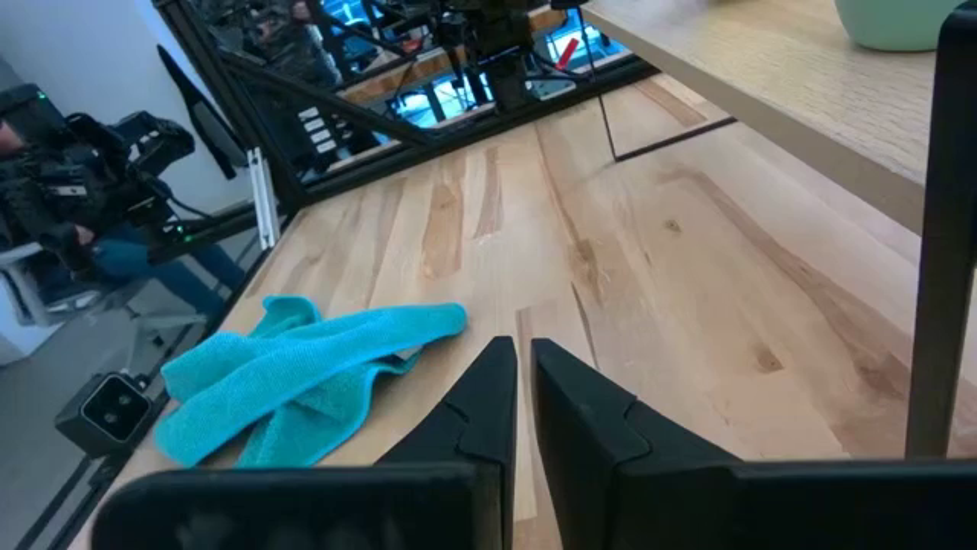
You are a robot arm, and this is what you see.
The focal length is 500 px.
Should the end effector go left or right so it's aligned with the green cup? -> right
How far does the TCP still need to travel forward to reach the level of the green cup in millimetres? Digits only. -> 55
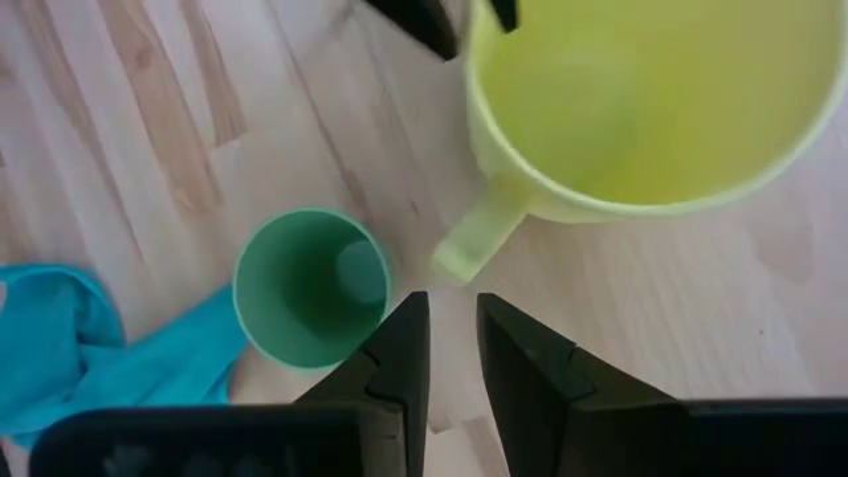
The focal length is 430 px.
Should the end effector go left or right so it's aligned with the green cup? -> left
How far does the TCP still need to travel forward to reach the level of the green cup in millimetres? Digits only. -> 188
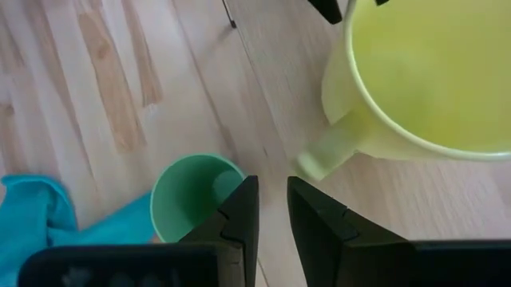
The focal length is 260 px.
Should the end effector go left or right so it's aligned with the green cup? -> left
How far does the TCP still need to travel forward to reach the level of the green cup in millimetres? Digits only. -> 168
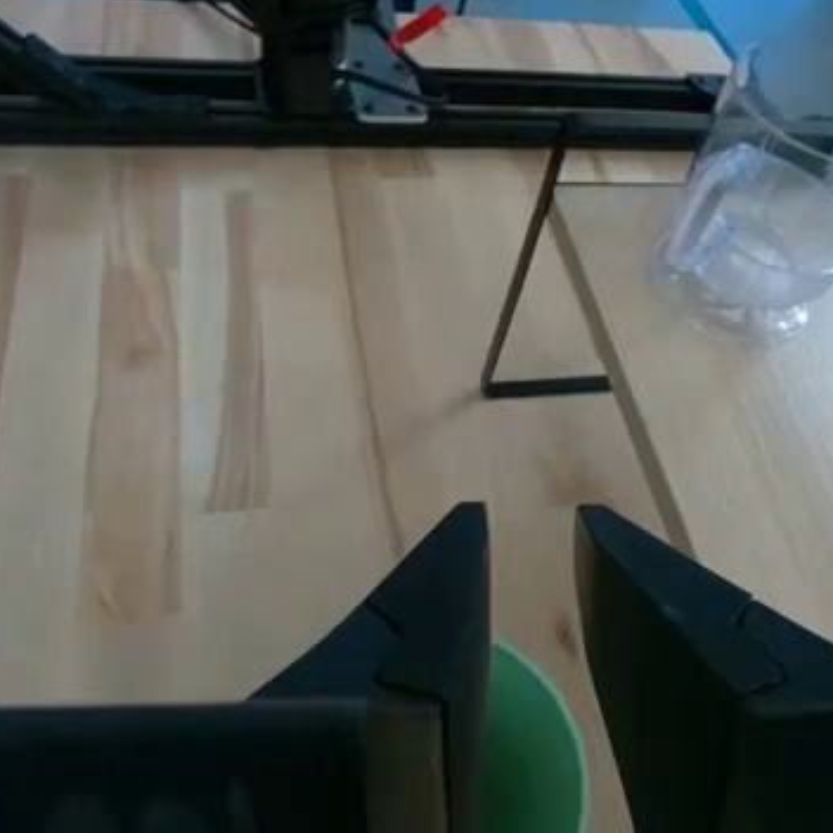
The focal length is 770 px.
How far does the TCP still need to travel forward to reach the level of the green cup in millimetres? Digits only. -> 78
